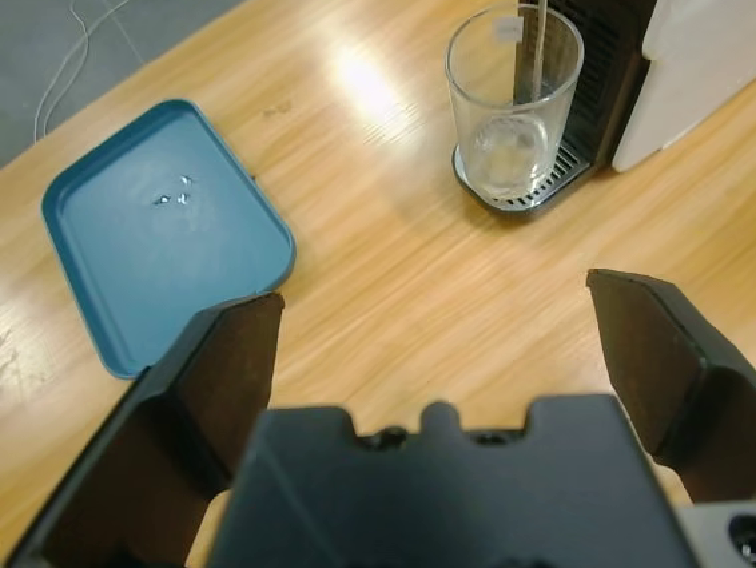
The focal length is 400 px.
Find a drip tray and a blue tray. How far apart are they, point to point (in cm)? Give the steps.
Drip tray: at (568, 169), depth ≈ 27.7 cm
Blue tray: at (164, 231), depth ≈ 33.6 cm
Gap across the image ≈ 32.4 cm
Depth gap = 33.6 − 27.7 = 5.9 cm
Distance = √(gap across the image² + depth gap²) = √(32.4² + 5.9²) = 32.9 cm
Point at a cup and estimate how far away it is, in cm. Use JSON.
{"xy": [509, 78], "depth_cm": 26.0}
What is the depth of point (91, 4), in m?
1.77
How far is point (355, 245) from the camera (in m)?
0.31
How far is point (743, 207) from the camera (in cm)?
27.7
